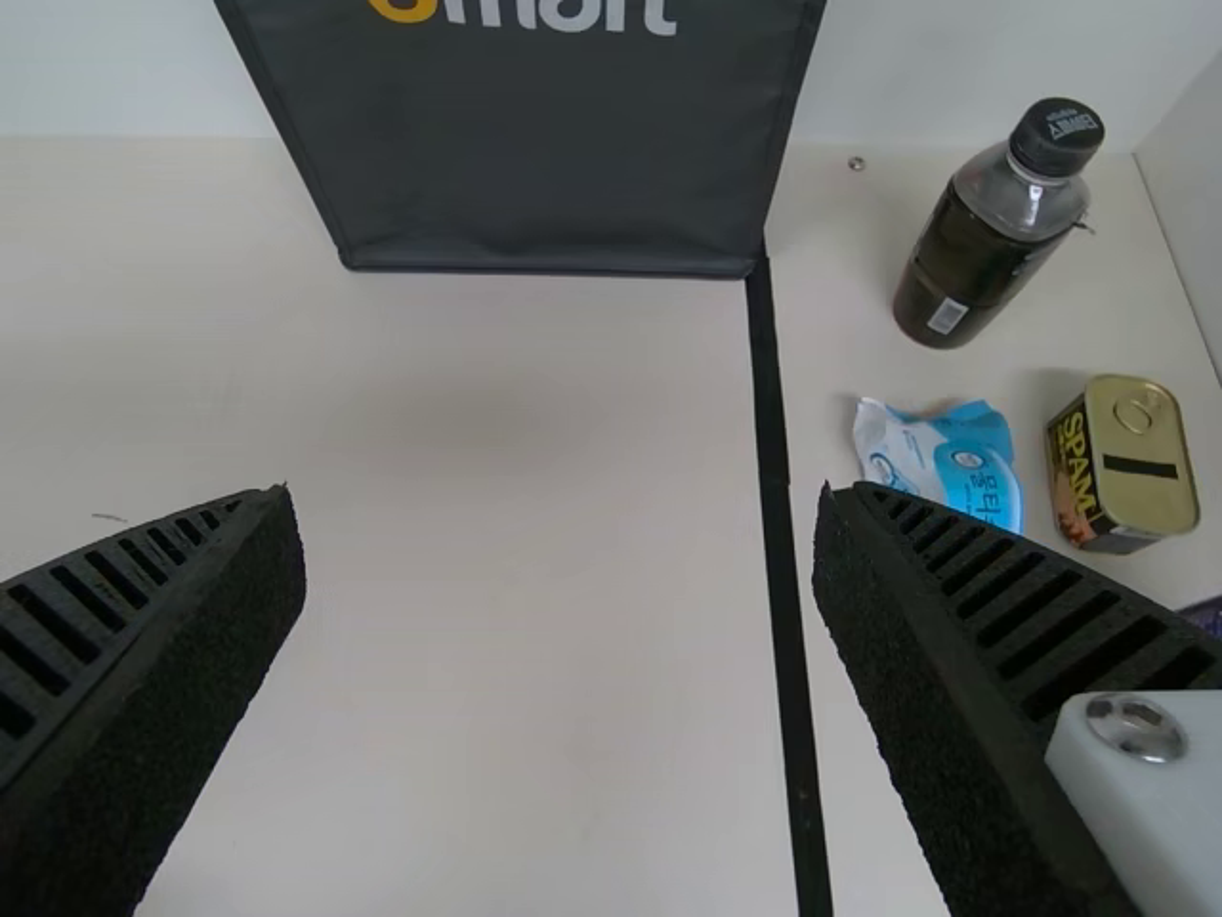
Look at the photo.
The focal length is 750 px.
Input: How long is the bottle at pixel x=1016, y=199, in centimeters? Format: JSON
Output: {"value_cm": 17}
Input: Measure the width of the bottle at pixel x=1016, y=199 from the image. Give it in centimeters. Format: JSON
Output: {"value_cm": 7}
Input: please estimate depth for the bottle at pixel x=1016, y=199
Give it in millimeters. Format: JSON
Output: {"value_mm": 417}
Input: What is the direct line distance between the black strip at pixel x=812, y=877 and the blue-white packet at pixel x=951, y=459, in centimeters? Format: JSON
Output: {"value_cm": 24}
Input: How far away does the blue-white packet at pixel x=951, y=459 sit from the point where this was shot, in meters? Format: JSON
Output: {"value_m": 0.43}
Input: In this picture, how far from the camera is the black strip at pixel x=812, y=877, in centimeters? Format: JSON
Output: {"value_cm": 38}
